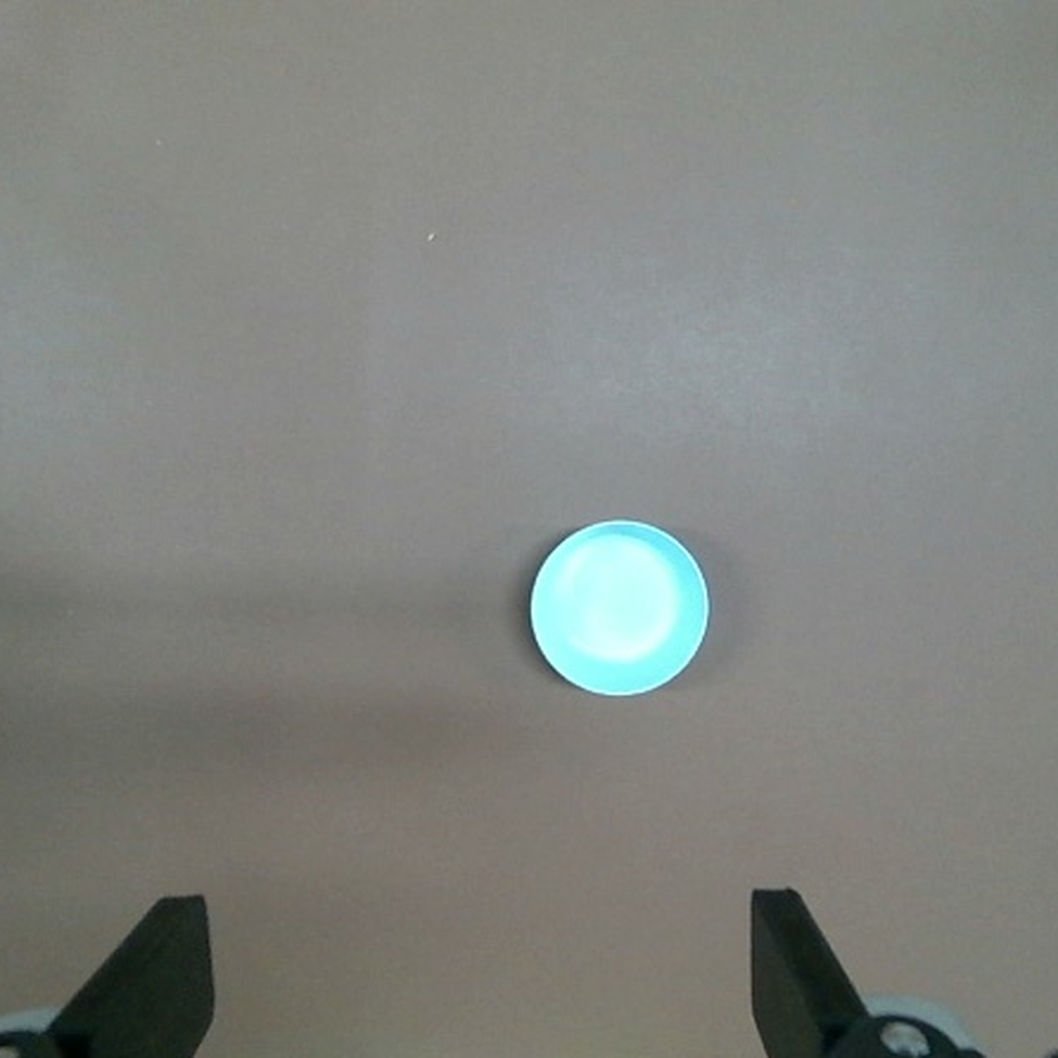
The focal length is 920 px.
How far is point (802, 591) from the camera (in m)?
0.662
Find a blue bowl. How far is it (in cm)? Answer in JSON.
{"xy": [617, 598], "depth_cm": 64.9}
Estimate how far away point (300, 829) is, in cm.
69.3
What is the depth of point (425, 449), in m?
0.652
